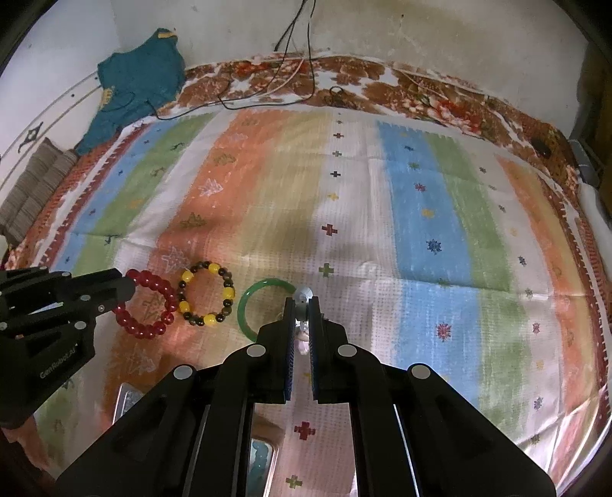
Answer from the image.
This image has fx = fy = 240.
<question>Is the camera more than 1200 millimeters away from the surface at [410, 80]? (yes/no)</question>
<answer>No</answer>
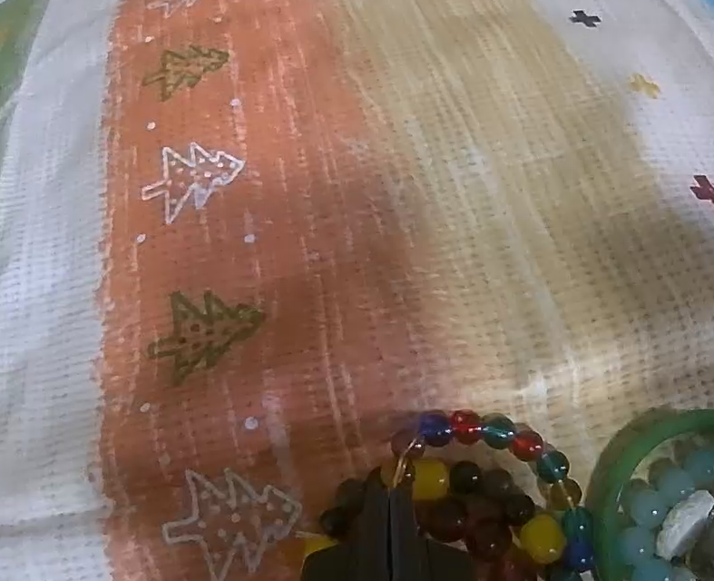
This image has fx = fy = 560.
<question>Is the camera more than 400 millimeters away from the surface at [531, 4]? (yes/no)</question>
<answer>No</answer>
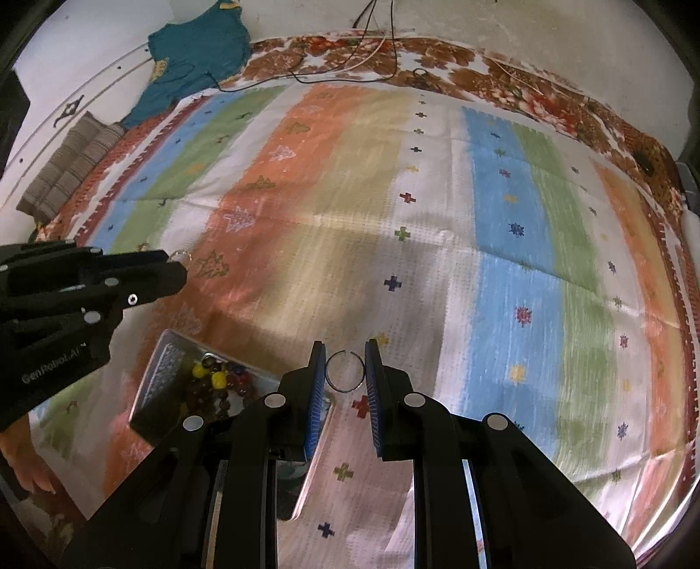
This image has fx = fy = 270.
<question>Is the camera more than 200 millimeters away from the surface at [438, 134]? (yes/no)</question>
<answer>Yes</answer>
